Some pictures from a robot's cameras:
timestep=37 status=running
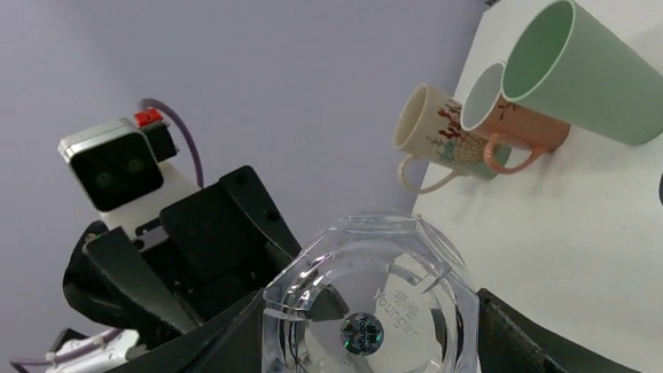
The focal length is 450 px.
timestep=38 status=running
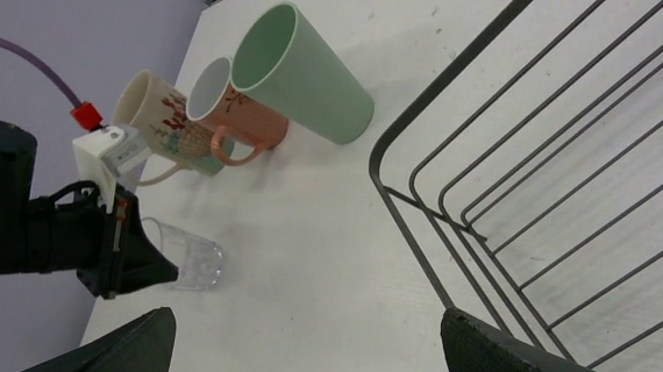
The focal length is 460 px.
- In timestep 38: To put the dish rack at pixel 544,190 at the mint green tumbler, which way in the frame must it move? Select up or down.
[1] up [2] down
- [1]
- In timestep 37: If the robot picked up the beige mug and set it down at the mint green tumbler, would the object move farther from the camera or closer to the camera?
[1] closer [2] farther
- [1]
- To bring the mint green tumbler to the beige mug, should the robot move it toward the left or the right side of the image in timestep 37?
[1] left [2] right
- [1]
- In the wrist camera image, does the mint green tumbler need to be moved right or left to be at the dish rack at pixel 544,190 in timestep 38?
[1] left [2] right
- [2]
